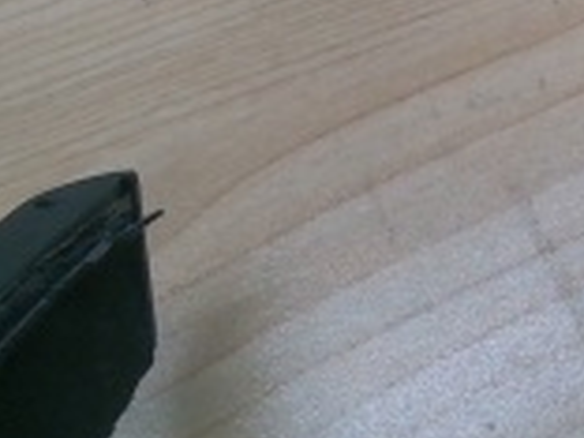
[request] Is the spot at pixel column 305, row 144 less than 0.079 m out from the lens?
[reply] no
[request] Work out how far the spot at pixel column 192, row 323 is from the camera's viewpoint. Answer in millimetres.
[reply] 119 mm
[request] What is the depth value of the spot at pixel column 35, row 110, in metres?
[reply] 0.14 m
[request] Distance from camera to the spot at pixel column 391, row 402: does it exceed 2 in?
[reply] yes
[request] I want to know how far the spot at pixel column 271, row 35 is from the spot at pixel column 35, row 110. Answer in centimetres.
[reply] 4 cm
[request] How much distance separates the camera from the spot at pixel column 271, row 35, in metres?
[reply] 0.13 m
